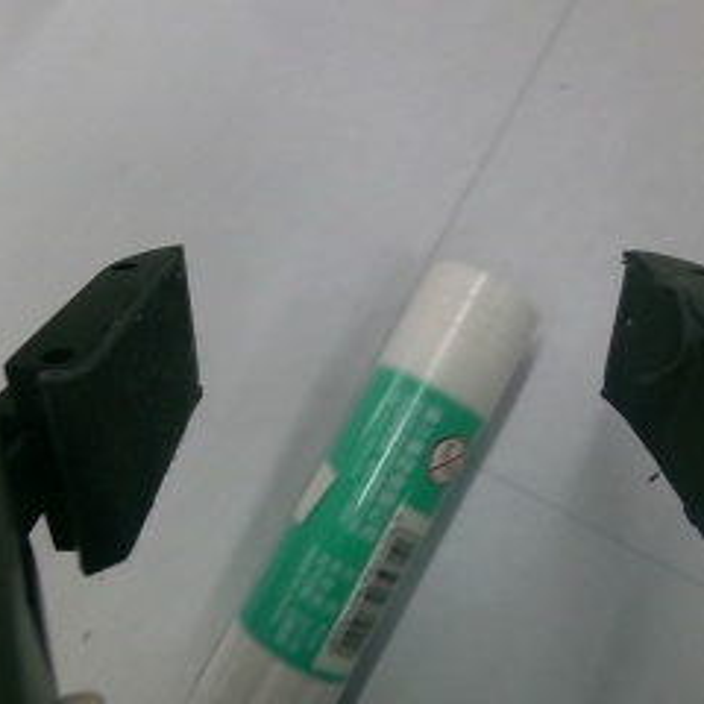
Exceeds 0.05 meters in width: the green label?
no
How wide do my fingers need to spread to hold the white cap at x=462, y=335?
about 0.026 meters
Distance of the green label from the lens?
about 0.116 meters
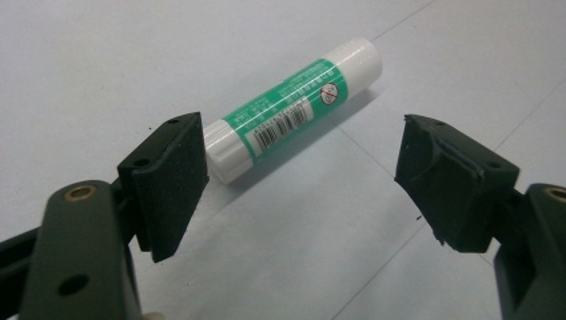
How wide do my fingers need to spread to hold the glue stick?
about 0.022 meters
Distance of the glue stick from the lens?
about 0.119 meters
